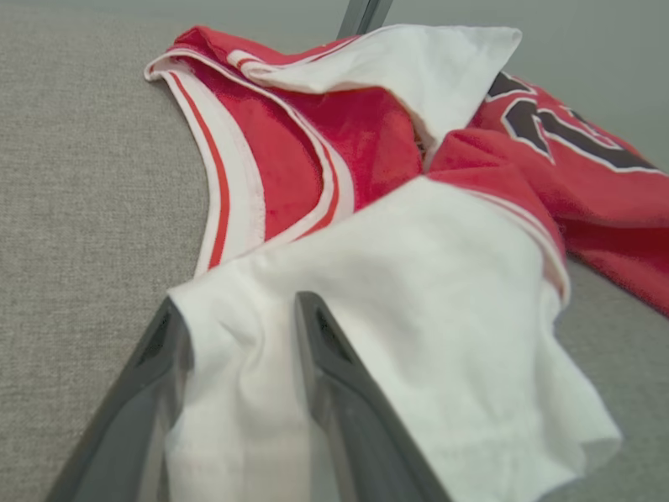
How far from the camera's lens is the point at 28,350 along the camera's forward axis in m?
0.10

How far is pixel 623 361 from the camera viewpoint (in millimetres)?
179

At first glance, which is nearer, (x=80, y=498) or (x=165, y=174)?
(x=80, y=498)

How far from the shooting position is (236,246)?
0.14m

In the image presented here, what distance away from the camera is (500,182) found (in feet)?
0.49

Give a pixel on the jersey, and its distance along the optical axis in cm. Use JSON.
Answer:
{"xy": [305, 139], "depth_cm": 19.5}

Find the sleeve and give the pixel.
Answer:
(406, 290)

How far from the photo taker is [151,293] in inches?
4.89

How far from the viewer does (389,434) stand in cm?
7.1

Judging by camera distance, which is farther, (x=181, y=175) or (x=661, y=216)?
(x=661, y=216)

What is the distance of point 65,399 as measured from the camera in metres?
0.10

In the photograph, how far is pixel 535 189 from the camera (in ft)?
0.58

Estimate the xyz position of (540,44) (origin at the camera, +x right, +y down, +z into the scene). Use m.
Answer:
(0.328, -0.333, 0.749)

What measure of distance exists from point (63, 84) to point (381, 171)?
0.15 m

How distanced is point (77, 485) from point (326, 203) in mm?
124

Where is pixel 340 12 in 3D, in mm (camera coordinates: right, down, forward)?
(7, -333, 602)

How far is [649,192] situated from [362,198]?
12.4 cm

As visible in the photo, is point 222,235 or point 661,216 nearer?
point 222,235

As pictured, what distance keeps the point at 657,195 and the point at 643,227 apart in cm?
1.6
